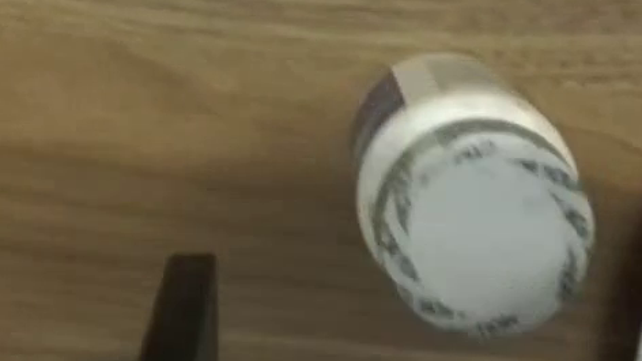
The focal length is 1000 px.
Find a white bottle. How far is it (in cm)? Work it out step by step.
Location: (478, 224)
Edge pixels: (364, 236), (571, 153)
Span in the image = √((571 − 364)² + (236 − 153)²) = 223 px
Real span ≈ 4.1 cm
Depth = focal length × real span / span in the image = 1000 × 4.1 / 223 = 18.4 cm
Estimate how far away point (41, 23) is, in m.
0.261
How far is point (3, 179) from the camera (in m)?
0.271
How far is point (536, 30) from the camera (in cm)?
25.7
